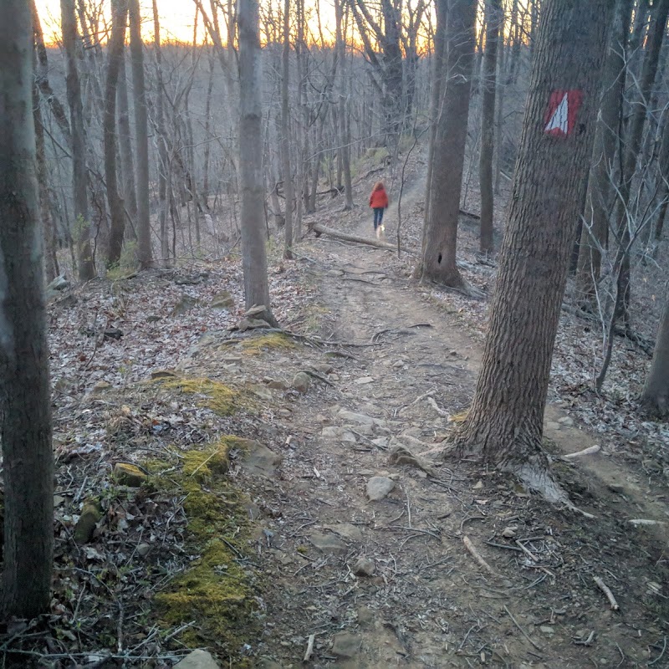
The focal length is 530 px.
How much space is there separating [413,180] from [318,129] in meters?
6.53

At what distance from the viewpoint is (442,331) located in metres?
9.63

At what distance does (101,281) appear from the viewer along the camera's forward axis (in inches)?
508

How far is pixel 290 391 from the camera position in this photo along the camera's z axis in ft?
21.2

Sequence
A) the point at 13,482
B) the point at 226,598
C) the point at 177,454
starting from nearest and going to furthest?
the point at 13,482, the point at 226,598, the point at 177,454

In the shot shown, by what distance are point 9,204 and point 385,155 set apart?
99.2ft

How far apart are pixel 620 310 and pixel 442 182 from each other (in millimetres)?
4677

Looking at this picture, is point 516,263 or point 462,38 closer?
point 516,263

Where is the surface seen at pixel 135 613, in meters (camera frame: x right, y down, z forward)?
(-1.06, 1.49, 2.85)

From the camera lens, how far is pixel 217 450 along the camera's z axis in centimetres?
438

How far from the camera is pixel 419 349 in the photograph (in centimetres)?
870

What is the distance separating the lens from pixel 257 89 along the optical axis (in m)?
7.77

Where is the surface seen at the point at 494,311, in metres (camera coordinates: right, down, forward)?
(1.48, -0.21, 4.92)

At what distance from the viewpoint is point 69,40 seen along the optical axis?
12.5m

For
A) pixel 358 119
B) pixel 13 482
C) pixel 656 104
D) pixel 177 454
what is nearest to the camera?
pixel 13 482

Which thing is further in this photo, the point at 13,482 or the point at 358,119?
the point at 358,119

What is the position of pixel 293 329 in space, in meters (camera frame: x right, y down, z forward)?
(-0.75, -0.10, 9.62)

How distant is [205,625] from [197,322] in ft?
27.2

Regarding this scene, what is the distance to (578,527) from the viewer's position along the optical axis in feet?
14.3

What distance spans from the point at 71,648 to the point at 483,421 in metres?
3.78

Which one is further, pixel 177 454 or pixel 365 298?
pixel 365 298

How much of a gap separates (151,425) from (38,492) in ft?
6.99

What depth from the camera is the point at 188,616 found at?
292cm
